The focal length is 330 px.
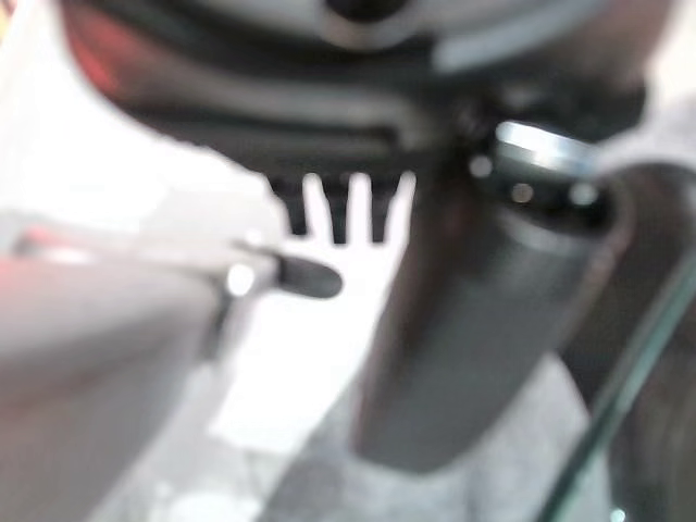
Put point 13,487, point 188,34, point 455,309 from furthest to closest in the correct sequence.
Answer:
point 13,487
point 455,309
point 188,34

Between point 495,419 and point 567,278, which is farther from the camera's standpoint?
point 495,419

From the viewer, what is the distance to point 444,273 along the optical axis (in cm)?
6.2

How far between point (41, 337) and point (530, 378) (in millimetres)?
154

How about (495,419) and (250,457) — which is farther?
(250,457)

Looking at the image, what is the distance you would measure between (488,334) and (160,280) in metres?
0.124

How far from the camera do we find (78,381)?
10.0cm

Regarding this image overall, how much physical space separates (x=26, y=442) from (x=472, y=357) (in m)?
0.145

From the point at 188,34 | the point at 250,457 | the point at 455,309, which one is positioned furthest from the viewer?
the point at 250,457

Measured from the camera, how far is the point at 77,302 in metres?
0.092

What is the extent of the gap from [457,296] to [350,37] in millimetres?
44

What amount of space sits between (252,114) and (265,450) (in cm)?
57.0

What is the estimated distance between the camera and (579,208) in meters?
0.049

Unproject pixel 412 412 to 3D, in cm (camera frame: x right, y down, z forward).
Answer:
(1.4, 4.1, 9.8)

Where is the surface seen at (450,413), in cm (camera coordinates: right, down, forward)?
(2.4, 3.9, 9.1)

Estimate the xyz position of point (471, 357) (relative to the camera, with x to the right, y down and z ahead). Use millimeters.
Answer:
(24, 18, 72)

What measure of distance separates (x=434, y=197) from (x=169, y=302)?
0.108 metres

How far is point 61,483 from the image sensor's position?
0.117m

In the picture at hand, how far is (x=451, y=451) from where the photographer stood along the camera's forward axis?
106 millimetres

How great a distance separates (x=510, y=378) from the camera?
73 millimetres

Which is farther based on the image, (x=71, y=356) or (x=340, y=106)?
(x=71, y=356)

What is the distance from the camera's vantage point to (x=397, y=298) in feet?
0.267

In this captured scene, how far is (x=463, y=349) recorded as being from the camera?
0.072 m
